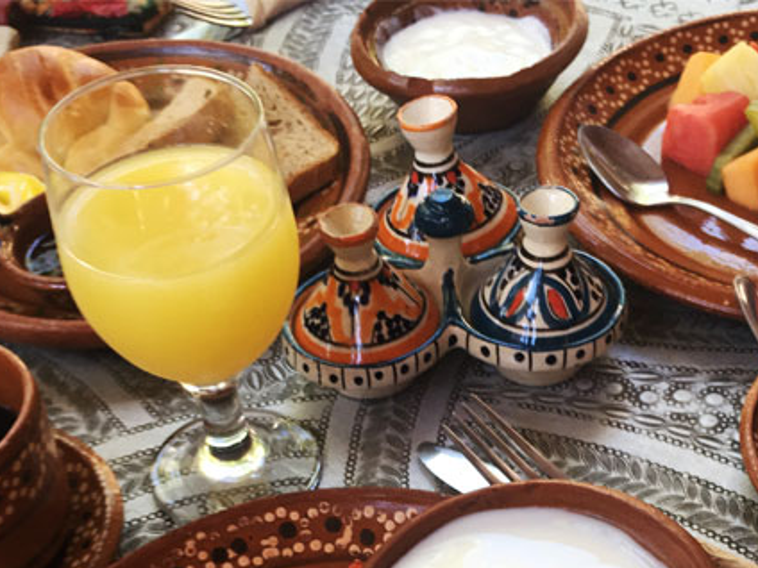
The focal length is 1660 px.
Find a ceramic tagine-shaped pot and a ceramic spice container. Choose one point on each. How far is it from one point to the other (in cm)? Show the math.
Ceramic tagine-shaped pot: pixel (362, 315), depth ≈ 67.1 cm
Ceramic spice container: pixel (547, 297), depth ≈ 66.8 cm
Difference in the image plane ≈ 7.5 cm
Depth difference = 67.1 − 66.8 = 0.3 cm
Distance = √(difference in the image plane² + depth difference²) = √(7.5² + 0.3²) = 7.5 cm
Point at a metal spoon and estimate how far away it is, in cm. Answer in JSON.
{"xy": [656, 192], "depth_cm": 75.5}
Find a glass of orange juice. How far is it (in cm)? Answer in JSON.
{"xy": [183, 263], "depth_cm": 61.4}
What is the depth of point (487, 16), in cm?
87.3
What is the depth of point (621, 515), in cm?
56.3
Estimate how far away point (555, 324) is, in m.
0.668
